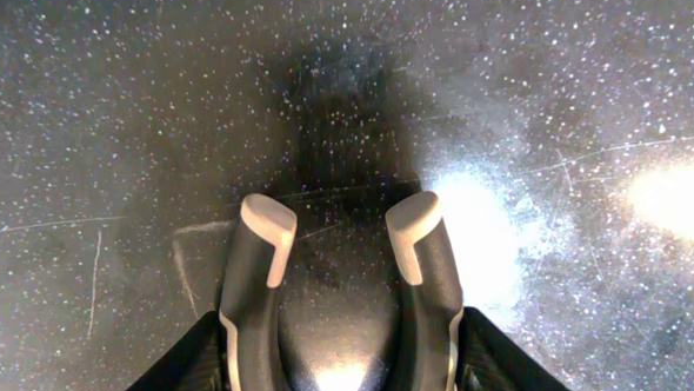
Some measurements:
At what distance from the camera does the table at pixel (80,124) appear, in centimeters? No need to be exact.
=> 8 centimeters
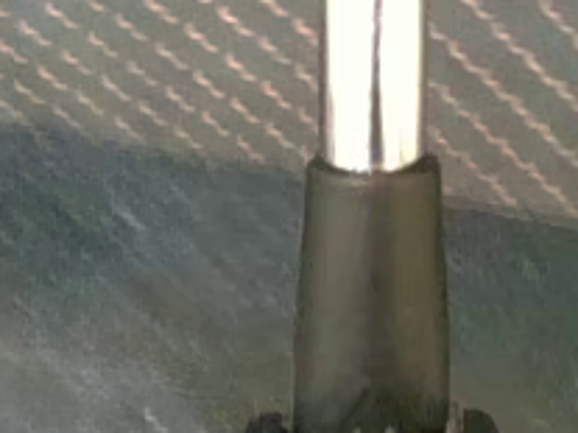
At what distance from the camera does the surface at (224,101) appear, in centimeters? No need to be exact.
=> 35 centimeters
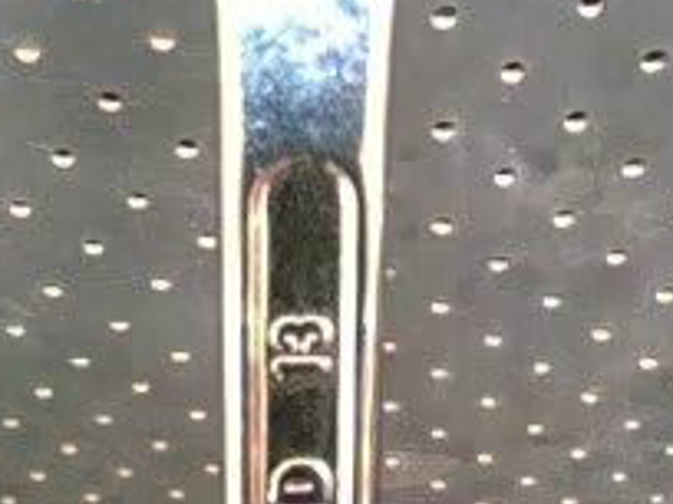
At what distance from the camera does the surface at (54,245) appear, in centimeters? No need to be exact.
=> 24 centimeters
